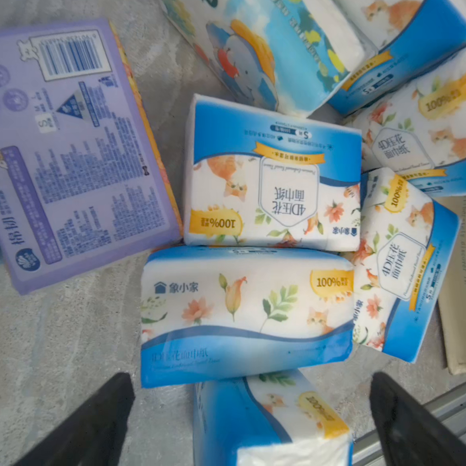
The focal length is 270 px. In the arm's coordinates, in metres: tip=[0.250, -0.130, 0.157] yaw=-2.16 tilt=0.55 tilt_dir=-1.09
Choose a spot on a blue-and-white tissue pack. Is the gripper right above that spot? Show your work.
Blue-and-white tissue pack: at (245, 310)
Spot straight below the gripper: (224, 329)
Gap right in the image ≈ 0.012 m
Gap up in the image ≈ 0.008 m
Image right, in the arm's axes = (cos(yaw), sin(yaw)) = (cos(-2.16), sin(-2.16)) = (-0.556, -0.831)
Image up, in the arm's axes = (-sin(yaw), cos(yaw)) = (0.831, -0.556)
Move = gap right × image right + gap up × image up = 0.012 × (-0.556, -0.831) + 0.008 × (0.831, -0.556) = (0.000, -0.014) m
Goal = tip + move = (0.250, -0.130) + (0.000, -0.014) = (0.250, -0.144) m
Distance to move = √(0.000² + (-0.014)²) = 0.014 m
Lined up (within 0.02 m)? 0.014 < 0.02, so yes
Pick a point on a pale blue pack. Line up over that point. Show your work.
Pale blue pack: at (418, 23)
Spot straight below the gripper: (224, 329)
Gap right in the image ≈ 0.113 m
Gap up in the image ≈ 0.166 m
Image right, in the arm's axes = (cos(yaw), sin(yaw)) = (cos(-2.16), sin(-2.16)) = (-0.556, -0.831)
Image up, in the arm's axes = (-sin(yaw), cos(yaw)) = (0.831, -0.556)
Move = gap right × image right + gap up × image up = 0.113 × (-0.556, -0.831) + 0.166 × (0.831, -0.556) = (0.075, -0.186) m
Goal = tip + move = (0.250, -0.130) + (0.075, -0.186) = (0.325, -0.316) m
Distance to move = √(0.075² + (-0.186)²) = 0.201 m
Already lined up (within 0.02 m)? 0.201 ≥ 0.02, so no
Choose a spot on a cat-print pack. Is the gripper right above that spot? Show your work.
Cat-print pack: at (272, 168)
Spot straight below the gripper: (224, 329)
Gap right in the image ≈ 0.036 m
Gap up in the image ≈ 0.090 m
Image right, in the arm's axes = (cos(yaw), sin(yaw)) = (cos(-2.16), sin(-2.16)) = (-0.556, -0.831)
Image up, in the arm's axes = (-sin(yaw), cos(yaw)) = (0.831, -0.556)
Move = gap right × image right + gap up × image up = 0.036 × (-0.556, -0.831) + 0.090 × (0.831, -0.556) = (0.055, -0.080) m
Goal = tip + move = (0.250, -0.130) + (0.055, -0.080) = (0.305, -0.210) m
Distance to move = √(0.055² + (-0.080)²) = 0.097 m
Lined up (within 0.02 m)? 0.097 ≥ 0.02, so no
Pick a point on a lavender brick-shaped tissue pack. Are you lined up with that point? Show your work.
Lavender brick-shaped tissue pack: at (36, 88)
Spot straight below the gripper: (224, 329)
Gap right in the image ≈ -0.101 m
Gap up in the image ≈ 0.126 m
Image right, in the arm's axes = (cos(yaw), sin(yaw)) = (cos(-2.16), sin(-2.16)) = (-0.556, -0.831)
Image up, in the arm's axes = (-sin(yaw), cos(yaw)) = (0.831, -0.556)
Move = gap right × image right + gap up × image up = -0.101 × (-0.556, -0.831) + 0.126 × (0.831, -0.556) = (0.161, 0.014) m
Goal = tip + move = (0.250, -0.130) + (0.161, 0.014) = (0.411, -0.116) m
Distance to move = √(0.161² + 0.014²) = 0.162 m
Lined up (within 0.02 m)? 0.162 ≥ 0.02, so no
